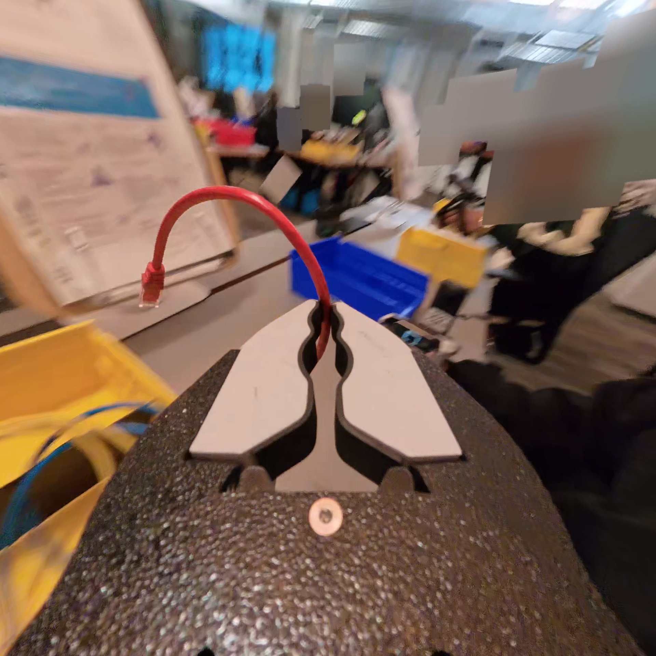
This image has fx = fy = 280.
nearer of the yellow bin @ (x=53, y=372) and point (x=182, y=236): yellow bin @ (x=53, y=372)
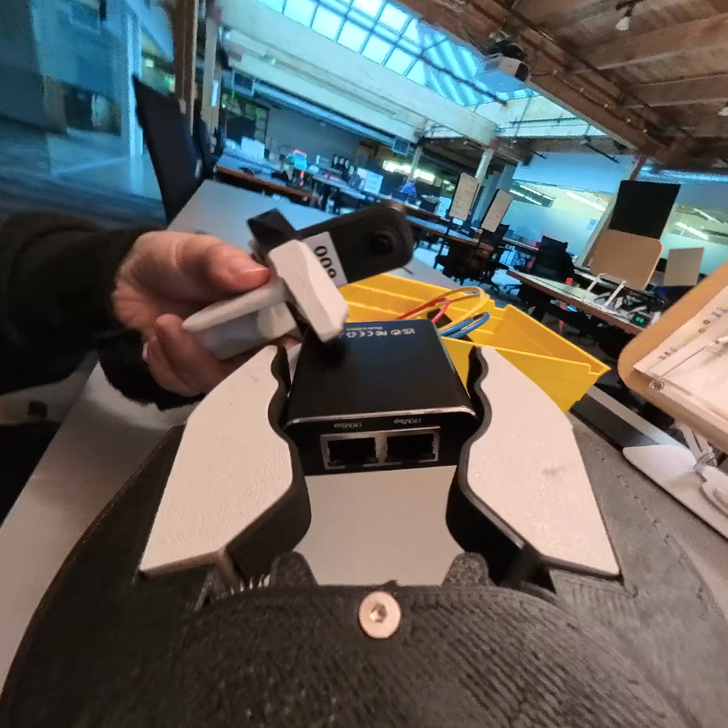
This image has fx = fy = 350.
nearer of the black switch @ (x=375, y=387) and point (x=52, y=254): black switch @ (x=375, y=387)
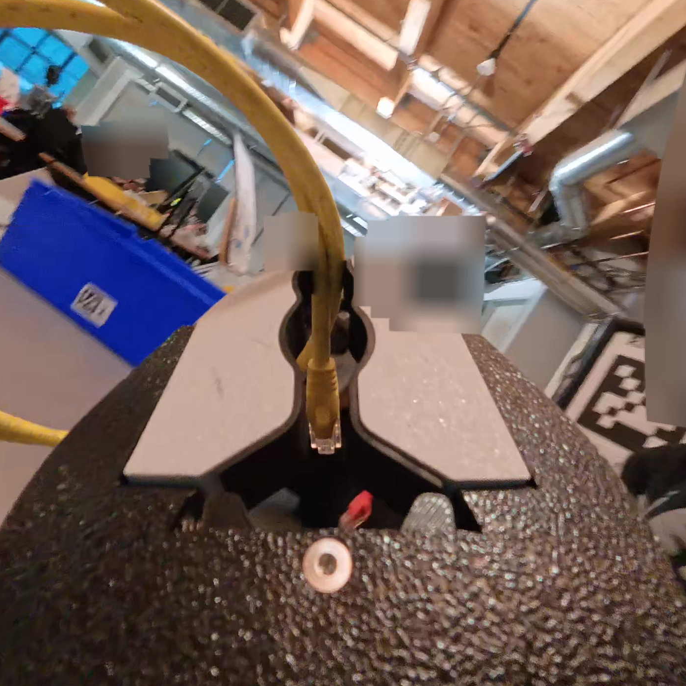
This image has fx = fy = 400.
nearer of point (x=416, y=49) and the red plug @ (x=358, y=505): red plug @ (x=358, y=505)
